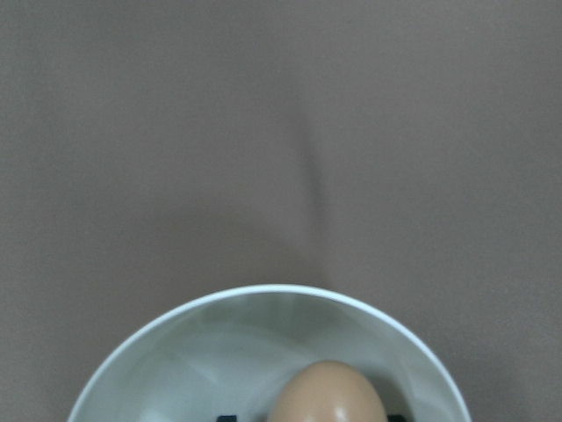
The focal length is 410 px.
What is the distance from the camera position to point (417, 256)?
0.164 m

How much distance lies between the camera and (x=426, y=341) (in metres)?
0.165

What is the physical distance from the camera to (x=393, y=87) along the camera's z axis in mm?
161

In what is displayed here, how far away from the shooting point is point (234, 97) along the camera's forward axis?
0.160 meters

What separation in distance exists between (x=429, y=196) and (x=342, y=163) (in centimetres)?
3.7

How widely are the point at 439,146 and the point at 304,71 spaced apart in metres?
0.061

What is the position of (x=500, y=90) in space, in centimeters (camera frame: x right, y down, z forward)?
(8.7, -4.8, 16.1)

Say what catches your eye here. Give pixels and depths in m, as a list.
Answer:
- egg (327,394): 0.134 m

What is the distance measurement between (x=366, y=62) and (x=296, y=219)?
6.7 centimetres

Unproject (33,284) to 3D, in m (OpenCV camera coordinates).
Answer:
(-0.098, 0.028, 0.162)

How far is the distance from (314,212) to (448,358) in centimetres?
8.1

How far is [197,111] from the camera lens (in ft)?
0.524

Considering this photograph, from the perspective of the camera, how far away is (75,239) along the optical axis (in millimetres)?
161

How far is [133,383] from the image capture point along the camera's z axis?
14.0 cm

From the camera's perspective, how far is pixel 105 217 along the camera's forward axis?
0.161 m
